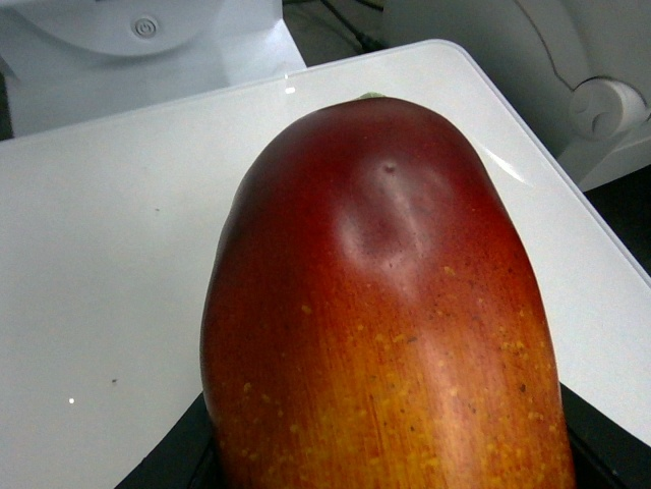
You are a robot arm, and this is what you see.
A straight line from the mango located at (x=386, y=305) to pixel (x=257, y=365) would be 2.1 centimetres long.
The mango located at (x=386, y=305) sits 6.3 centimetres from the camera.
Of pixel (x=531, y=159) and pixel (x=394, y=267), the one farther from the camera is pixel (x=531, y=159).
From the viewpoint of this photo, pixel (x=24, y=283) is 18.0 centimetres away.
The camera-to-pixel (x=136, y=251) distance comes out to 18.9 centimetres.
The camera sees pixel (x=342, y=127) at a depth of 7.7 centimetres.
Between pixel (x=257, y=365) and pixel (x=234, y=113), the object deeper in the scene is pixel (x=234, y=113).
